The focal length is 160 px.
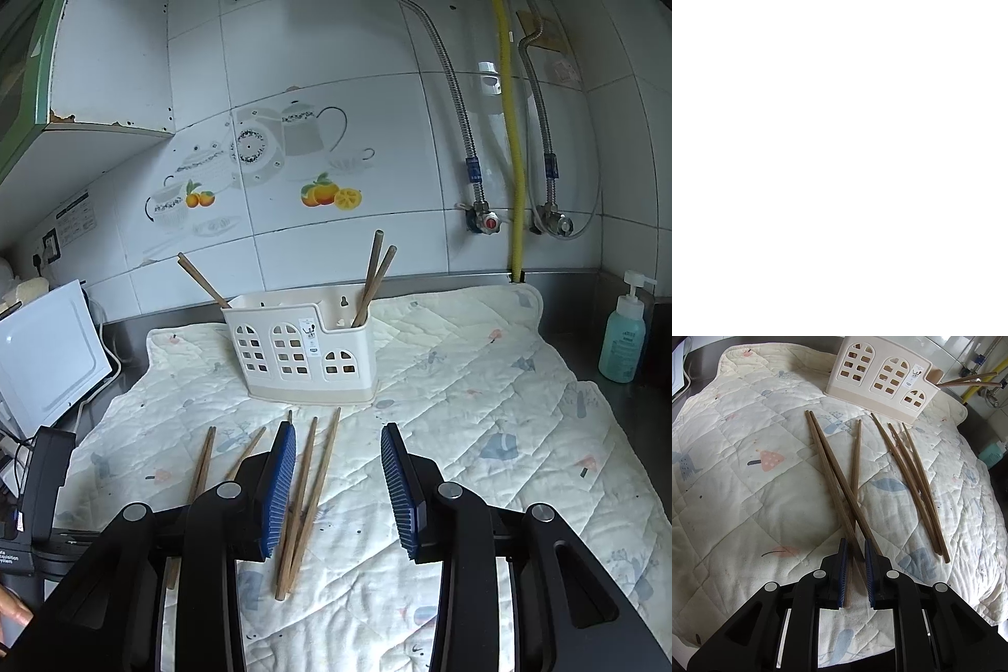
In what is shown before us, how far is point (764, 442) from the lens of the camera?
156mm

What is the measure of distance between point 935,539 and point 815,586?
151 mm

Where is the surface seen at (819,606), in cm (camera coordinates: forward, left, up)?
(6.6, 1.1, -5.0)

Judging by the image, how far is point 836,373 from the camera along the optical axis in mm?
203

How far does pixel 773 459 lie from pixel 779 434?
0.042m

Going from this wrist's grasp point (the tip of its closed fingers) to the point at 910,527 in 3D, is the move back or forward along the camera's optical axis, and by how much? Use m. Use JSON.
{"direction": "forward", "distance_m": 0.030}

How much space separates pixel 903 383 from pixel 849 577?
291 mm

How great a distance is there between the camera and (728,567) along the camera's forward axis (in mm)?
95

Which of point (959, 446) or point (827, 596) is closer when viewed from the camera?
point (827, 596)

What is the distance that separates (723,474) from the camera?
126 mm

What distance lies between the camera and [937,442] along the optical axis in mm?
284

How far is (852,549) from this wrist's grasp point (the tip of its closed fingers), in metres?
0.005

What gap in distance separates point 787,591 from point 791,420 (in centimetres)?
19.7

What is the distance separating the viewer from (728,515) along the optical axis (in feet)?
0.372

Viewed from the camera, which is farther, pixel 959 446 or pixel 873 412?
pixel 959 446

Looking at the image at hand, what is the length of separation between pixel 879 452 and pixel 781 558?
172 millimetres

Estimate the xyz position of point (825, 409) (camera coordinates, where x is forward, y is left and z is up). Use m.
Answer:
(0.215, 0.027, 0.146)

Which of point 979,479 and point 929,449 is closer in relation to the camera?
point 929,449

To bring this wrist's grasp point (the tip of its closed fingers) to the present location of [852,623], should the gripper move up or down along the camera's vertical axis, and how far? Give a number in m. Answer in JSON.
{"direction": "down", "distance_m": 0.063}

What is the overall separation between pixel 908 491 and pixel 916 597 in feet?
0.484

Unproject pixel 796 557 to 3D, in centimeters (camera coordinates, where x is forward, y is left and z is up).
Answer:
(11.9, 3.5, -4.2)

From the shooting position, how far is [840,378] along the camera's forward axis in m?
0.211

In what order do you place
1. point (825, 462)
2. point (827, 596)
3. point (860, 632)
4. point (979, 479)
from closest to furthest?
1. point (827, 596)
2. point (860, 632)
3. point (825, 462)
4. point (979, 479)

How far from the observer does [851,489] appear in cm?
15.7

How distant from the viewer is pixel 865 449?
19.5 centimetres

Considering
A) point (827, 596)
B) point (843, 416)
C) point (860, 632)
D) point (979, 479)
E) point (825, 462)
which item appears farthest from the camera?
point (979, 479)

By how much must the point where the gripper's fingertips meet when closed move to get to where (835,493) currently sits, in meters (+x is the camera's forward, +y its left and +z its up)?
(0.020, 0.017, 0.044)
